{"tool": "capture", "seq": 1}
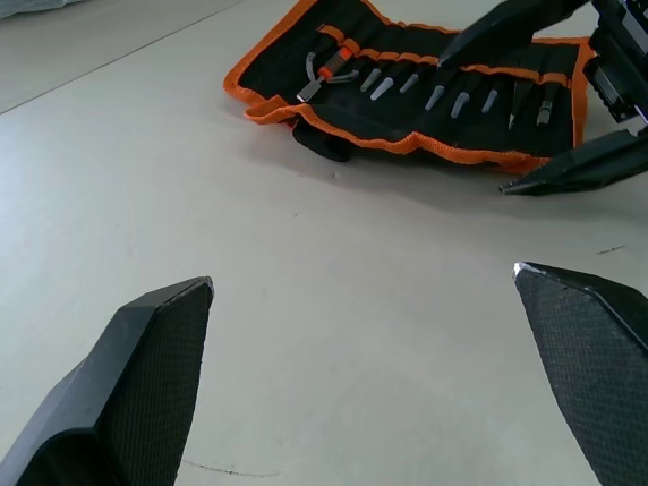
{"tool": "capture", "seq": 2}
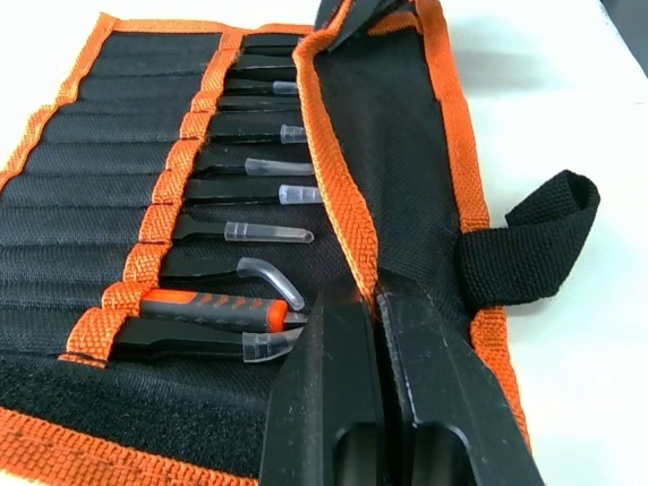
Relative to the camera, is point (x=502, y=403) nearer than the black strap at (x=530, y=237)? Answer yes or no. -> Yes
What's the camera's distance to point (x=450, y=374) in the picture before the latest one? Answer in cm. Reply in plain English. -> It's roughly 16 cm from the lens.
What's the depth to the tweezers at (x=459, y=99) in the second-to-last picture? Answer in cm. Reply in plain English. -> The tweezers at (x=459, y=99) in the second-to-last picture sits about 26 cm away.
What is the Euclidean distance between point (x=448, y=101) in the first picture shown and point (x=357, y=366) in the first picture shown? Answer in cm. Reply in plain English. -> ~17 cm
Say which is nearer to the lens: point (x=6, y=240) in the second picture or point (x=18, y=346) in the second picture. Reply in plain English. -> Point (x=18, y=346) in the second picture is in front.
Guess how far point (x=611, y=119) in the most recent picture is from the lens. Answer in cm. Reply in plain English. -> Roughly 18 cm from the viewpoint.
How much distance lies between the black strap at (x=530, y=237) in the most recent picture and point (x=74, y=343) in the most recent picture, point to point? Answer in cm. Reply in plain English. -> I'd say 12 cm.
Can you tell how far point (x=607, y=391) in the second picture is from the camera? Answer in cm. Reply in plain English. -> 12 cm.
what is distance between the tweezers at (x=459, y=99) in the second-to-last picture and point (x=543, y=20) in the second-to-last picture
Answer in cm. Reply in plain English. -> The distance is about 6 cm.
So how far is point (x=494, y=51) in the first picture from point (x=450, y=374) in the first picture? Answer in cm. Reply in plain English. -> Somewhere around 15 cm.
